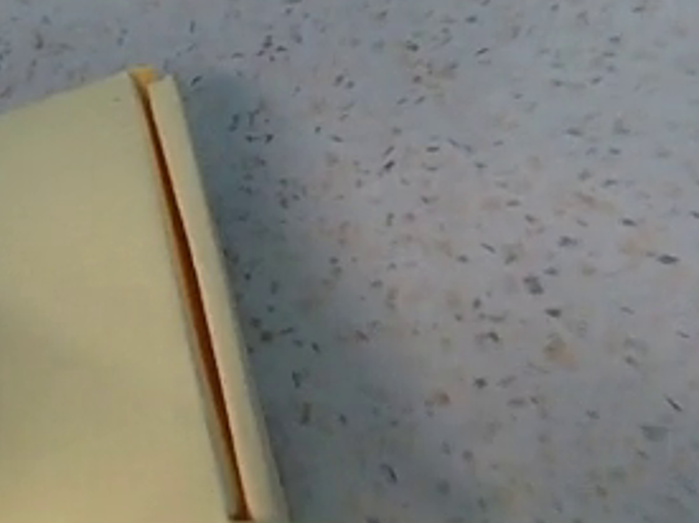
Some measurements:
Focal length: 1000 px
Input: Which one is closer to the lens, the spot at 245,328 or the box at 1,394, in this image?
Output: the box at 1,394
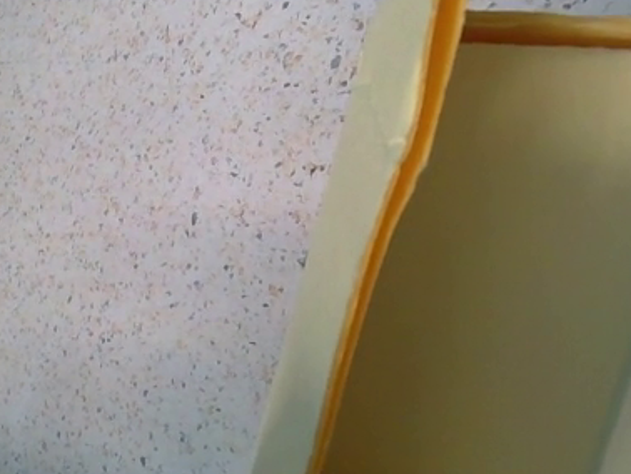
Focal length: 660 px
Input: Which one is closer to the lens, the spot at 126,443 or the box at 533,286, in this image?
Output: the box at 533,286
